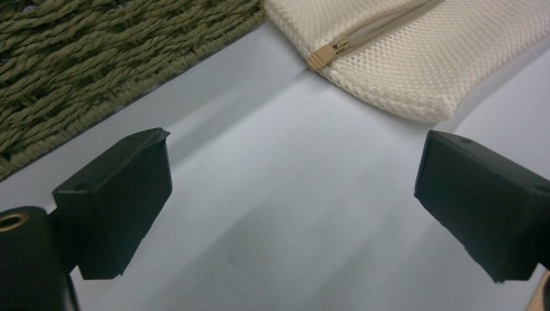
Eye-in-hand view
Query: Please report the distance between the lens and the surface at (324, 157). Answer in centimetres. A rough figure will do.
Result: 14cm.
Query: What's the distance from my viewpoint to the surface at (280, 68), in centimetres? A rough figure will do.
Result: 18cm.
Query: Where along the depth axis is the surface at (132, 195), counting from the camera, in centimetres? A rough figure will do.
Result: 7cm.
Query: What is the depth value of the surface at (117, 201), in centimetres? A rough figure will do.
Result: 7cm.
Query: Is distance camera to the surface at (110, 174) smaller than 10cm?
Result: Yep.
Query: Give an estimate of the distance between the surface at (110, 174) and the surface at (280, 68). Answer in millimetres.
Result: 132mm.
